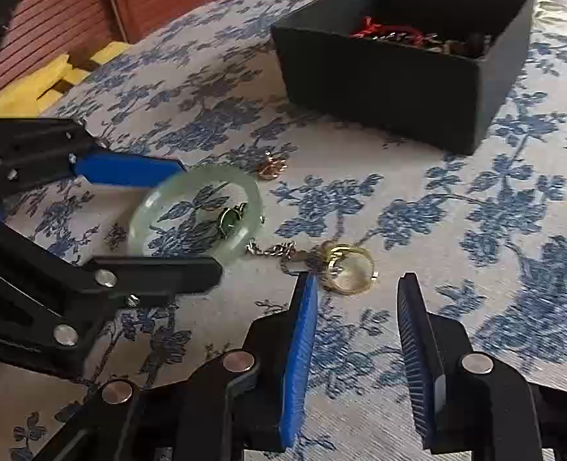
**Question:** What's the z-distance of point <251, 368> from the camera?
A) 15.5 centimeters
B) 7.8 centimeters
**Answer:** B

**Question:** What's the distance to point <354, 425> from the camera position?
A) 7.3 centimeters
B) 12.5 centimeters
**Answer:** B

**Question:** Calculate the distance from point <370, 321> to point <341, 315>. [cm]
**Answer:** 1.1 centimeters

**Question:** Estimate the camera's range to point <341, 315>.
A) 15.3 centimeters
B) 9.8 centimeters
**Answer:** A

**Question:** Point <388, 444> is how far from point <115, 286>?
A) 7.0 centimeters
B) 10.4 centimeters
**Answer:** B

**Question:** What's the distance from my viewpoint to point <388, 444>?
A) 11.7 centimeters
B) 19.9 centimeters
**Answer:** A

